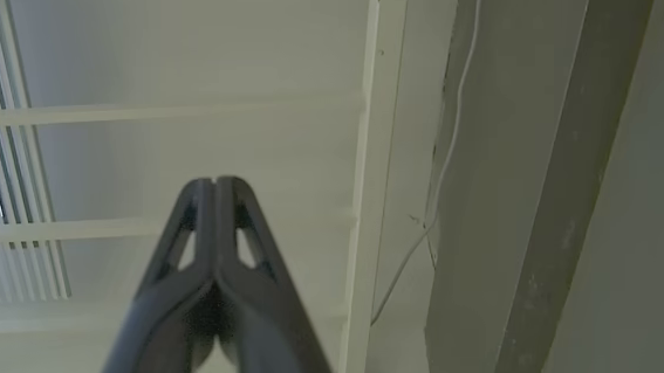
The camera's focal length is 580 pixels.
**What's the range from the camera to the spot at (56,18)? No need to be exact.**
In this image, the depth of the spot at (56,18) is roughly 85 centimeters.

**What's the range from the camera to the spot at (637,299)? No need to be exact.**
In this image, the depth of the spot at (637,299) is roughly 68 centimeters.

**What's the range from the camera to the spot at (431,159)? No need to be exact.**
In this image, the depth of the spot at (431,159) is roughly 91 centimeters.

**What's the range from the camera to the spot at (146,76)? No need to be exact.**
In this image, the depth of the spot at (146,76) is roughly 95 centimeters.

**What's the range from the camera to the spot at (84,14)? No need to be exact.**
In this image, the depth of the spot at (84,14) is roughly 87 centimeters.

**What's the range from the camera to the spot at (335,331)? No need to be exact.**
In this image, the depth of the spot at (335,331) is roughly 116 centimeters.

